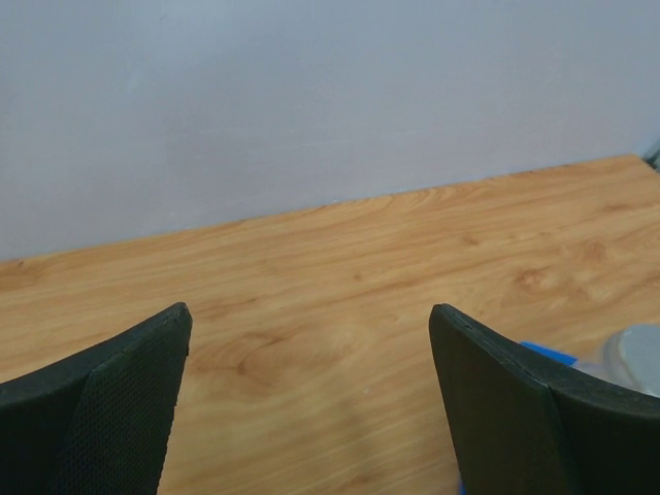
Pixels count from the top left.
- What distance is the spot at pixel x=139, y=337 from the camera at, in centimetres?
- Roughly 10.3 cm
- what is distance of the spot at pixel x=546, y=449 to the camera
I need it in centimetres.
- Roughly 8.0 cm
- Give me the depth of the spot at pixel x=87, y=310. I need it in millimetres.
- Roughly 349 mm
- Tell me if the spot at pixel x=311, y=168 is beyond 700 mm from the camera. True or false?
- False
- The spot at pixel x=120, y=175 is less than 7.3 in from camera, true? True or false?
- False
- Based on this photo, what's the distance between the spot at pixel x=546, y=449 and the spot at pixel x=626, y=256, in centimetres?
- Roughly 55.5 cm
